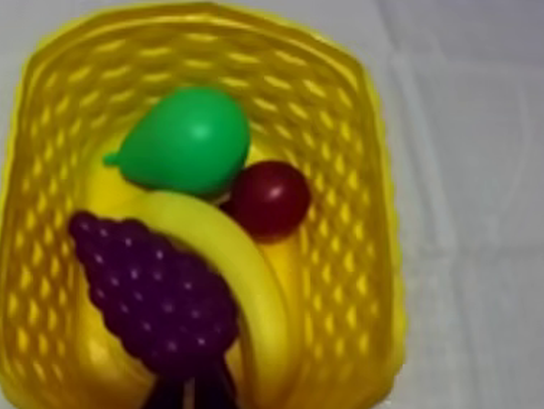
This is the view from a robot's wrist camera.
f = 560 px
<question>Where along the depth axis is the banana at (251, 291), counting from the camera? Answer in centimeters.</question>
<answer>Roughly 29.1 centimeters from the viewpoint.</answer>
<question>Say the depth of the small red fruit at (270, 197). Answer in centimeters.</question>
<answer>Close to 30.8 centimeters.</answer>
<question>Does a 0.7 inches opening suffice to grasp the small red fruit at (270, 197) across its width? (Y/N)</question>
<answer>N</answer>
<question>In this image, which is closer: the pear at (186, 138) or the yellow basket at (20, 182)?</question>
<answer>Should be the yellow basket.</answer>
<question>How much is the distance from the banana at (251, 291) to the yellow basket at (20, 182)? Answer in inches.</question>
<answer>Looks like 5.0 inches.</answer>
